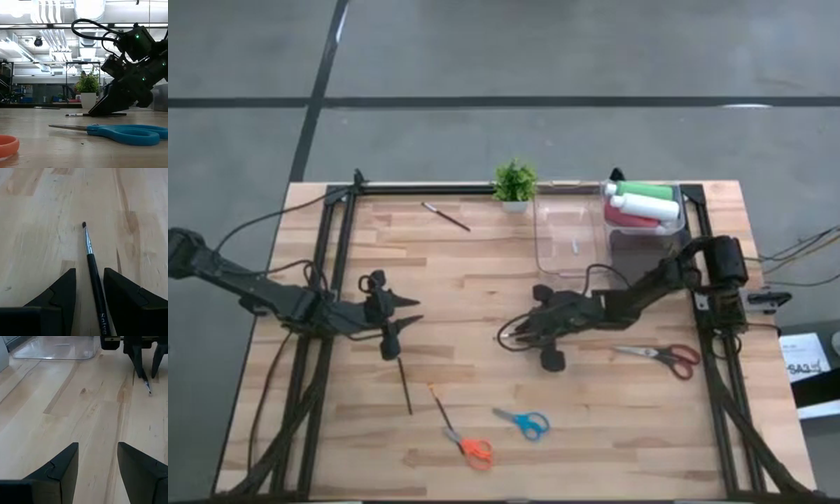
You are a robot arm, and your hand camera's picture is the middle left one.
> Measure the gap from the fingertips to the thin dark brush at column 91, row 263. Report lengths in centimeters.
1.0 cm
